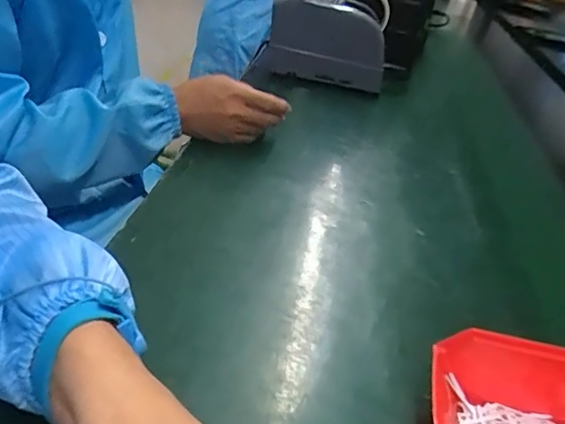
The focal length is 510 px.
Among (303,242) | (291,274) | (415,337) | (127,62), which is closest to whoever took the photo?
(415,337)

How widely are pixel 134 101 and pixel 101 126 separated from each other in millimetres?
47

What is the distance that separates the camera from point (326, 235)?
52.1cm

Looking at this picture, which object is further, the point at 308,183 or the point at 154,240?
the point at 308,183

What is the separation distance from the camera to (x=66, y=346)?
0.24m

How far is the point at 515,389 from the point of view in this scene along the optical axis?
1.186 feet

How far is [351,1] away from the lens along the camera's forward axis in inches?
35.55

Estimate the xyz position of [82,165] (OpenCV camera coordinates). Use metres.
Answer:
(-0.224, -0.052, 0.572)

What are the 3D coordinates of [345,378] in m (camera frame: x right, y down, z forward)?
(0.046, 0.122, 0.379)

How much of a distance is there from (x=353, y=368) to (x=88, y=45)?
1.647ft

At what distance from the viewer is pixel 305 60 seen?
0.89 meters

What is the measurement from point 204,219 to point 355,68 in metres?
0.47

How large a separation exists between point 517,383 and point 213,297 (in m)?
0.24

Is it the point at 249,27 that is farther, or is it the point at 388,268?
the point at 249,27

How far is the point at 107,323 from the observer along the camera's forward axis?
0.26 m

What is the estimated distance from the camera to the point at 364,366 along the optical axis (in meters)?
0.39

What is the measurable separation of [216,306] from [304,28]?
60.5 cm

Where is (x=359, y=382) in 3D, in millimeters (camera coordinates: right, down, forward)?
(56, 124, 377)

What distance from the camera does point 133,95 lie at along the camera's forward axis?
578 mm

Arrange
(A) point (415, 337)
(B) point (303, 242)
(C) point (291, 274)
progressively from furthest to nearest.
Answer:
(B) point (303, 242), (C) point (291, 274), (A) point (415, 337)

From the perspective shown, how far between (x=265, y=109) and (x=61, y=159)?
24.5 centimetres

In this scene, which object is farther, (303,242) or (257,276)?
(303,242)

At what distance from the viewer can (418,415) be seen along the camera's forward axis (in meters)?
0.36
